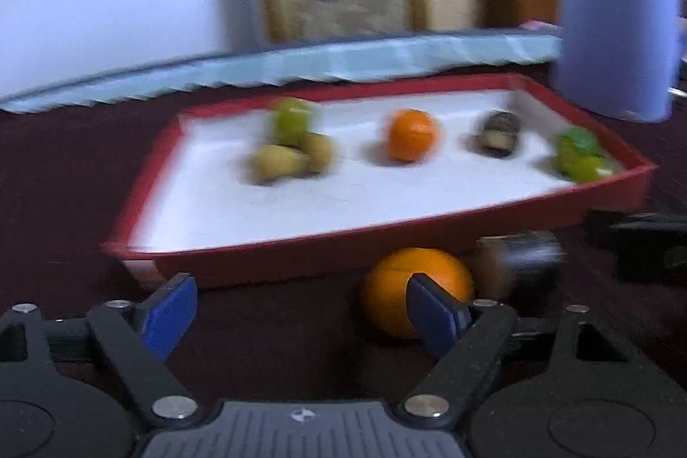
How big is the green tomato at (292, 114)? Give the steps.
True size ≈ 3.4 cm
Endpoints: (288, 145), (295, 98)
Size in the image = √((295 - 288)² + (145 - 98)²) = 48 px
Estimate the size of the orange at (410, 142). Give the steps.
True size ≈ 3.8 cm
Endpoints: (407, 161), (417, 110)
Size in the image = √((417 - 407)² + (161 - 110)²) = 52 px
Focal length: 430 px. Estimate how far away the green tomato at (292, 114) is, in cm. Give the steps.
Distance from the camera = focal length × true size / size in the image = 430 × 3.4 / 48 = 30.5 cm
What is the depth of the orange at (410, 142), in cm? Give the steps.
Distance from the camera = focal length × true size / size in the image = 430 × 3.8 / 52 = 31.4 cm
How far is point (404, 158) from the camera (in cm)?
30.2
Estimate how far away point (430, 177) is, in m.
0.288
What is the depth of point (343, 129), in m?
0.369
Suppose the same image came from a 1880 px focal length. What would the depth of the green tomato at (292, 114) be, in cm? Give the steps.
Distance from the camera = focal length × true size / size in the image = 1880 × 3.4 / 48 = 133.2 cm
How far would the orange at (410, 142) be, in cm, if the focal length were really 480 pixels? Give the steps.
Distance from the camera = focal length × true size / size in the image = 480 × 3.8 / 52 = 35.1 cm
